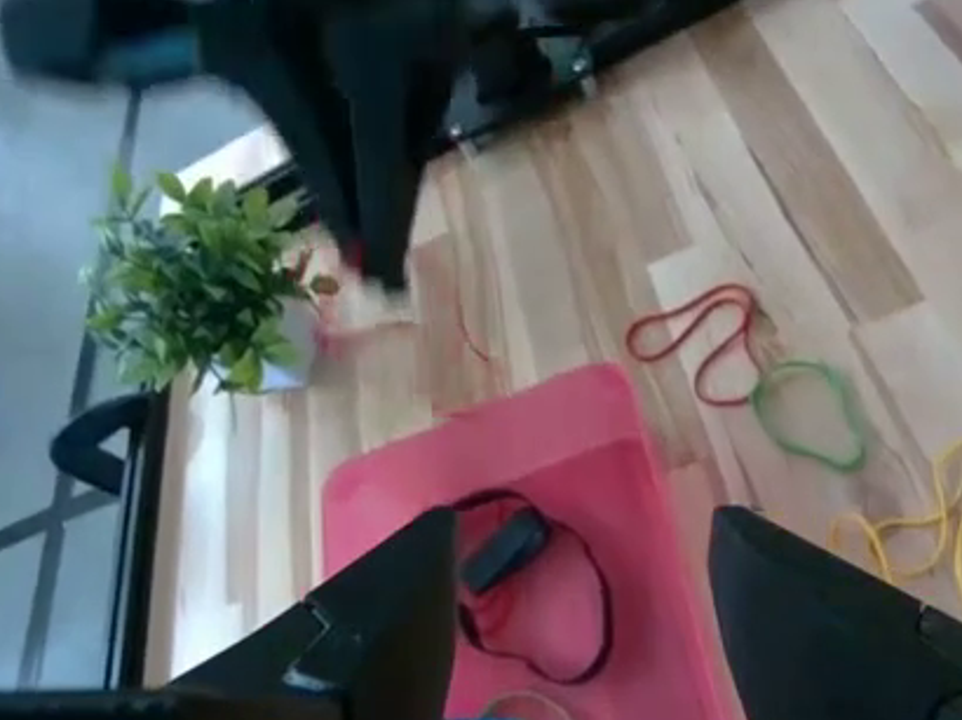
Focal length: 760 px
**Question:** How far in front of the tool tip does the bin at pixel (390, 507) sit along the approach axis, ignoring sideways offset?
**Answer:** The bin at pixel (390, 507): 32.5 centimetres.

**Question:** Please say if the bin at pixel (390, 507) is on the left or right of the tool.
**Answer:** Confirmed: left.

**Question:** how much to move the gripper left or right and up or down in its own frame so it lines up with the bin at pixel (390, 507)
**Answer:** It's 9.8 centimetres left and 15.9 centimetres down in the gripper's frame.

